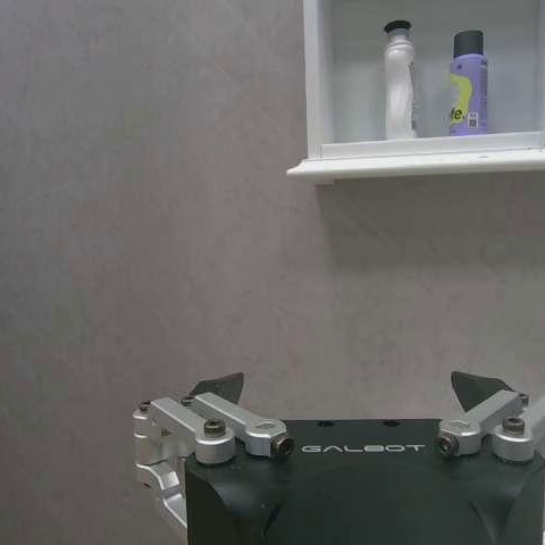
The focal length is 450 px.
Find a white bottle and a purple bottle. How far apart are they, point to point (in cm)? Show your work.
White bottle: pixel (401, 83), depth ≈ 54.3 cm
Purple bottle: pixel (469, 83), depth ≈ 50.9 cm
Offset across the image ≈ 7.4 cm
Depth offset = 54.3 − 50.9 = 3.4 cm
Distance = √(offset across the image² + depth offset²) = √(7.4² + 3.4²) = 8.1 cm
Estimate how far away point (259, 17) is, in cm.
63.4
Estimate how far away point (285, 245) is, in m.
0.672
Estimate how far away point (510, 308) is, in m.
0.608
